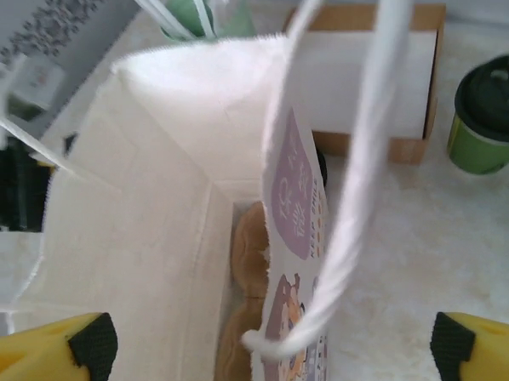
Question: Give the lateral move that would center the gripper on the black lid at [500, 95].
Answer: Right 20.0 centimetres.

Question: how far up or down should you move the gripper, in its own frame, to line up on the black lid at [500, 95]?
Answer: Up 3.1 centimetres.

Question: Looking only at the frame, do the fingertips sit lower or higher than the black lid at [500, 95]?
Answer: Lower.

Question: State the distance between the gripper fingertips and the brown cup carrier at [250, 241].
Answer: 29.5 centimetres.

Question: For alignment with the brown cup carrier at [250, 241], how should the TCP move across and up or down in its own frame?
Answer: Left 2.5 centimetres, down 13.6 centimetres.

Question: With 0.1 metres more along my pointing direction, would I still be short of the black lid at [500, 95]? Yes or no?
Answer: Yes.

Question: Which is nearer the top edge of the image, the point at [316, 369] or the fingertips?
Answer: The fingertips.

